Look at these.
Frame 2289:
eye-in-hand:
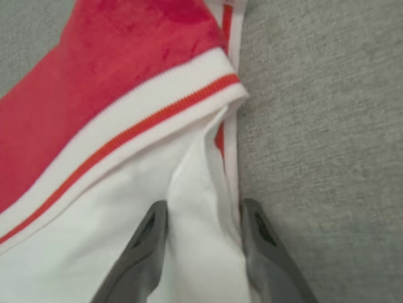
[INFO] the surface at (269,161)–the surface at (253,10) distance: 2.1 inches
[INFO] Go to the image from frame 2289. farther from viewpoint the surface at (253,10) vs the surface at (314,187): The surface at (253,10)
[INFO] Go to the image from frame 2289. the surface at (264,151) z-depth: 3.4 inches
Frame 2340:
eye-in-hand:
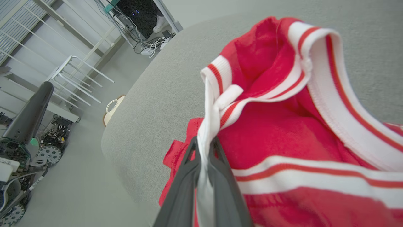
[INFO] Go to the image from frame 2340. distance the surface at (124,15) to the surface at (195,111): 74.6 inches
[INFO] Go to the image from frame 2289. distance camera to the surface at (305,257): 3.0 inches
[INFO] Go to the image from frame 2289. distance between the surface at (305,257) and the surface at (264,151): 1.3 inches
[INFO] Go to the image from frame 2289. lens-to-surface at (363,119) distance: 3.0 inches
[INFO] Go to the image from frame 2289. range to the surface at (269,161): 3.4 inches
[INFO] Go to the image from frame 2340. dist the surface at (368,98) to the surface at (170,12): 43.2 inches
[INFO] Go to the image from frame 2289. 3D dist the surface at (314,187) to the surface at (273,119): 1.0 inches
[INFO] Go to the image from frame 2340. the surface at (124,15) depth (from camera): 61.9 inches
